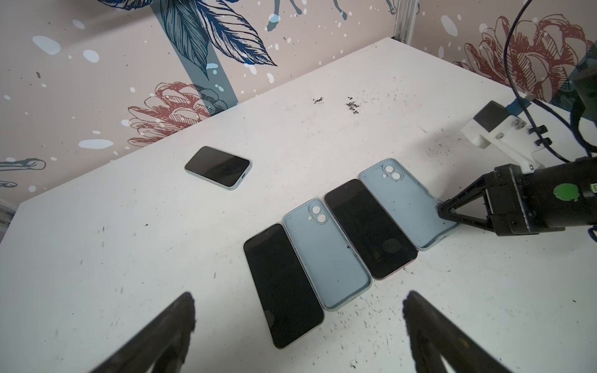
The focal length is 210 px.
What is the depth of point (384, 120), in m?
0.46
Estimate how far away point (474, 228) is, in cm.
29.5
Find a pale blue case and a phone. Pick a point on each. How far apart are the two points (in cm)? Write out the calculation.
Pale blue case: pixel (336, 271), depth ≈ 29.4 cm
Phone: pixel (293, 311), depth ≈ 27.2 cm
Gap in the image plane ≈ 7.3 cm
Depth gap = 29.4 - 27.2 = 2.2 cm
Distance = √(gap in the image plane² + depth gap²) = √(7.3² + 2.2²) = 7.6 cm
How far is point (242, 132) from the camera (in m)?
0.52
